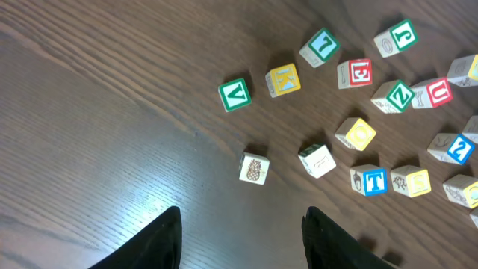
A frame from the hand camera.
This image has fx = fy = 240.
<question>If the cube @ (x=316, y=158) switched sides relative to the gripper, would it end up on the camera's left? Return JSON.</question>
<answer>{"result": "yes"}</answer>
<question>With a gradient filter shading the lower part of the frame, which of the block @ (x=321, y=47) or the cube @ (x=316, y=158) receives heavier shading? Return JSON.</question>
<answer>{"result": "the cube"}</answer>
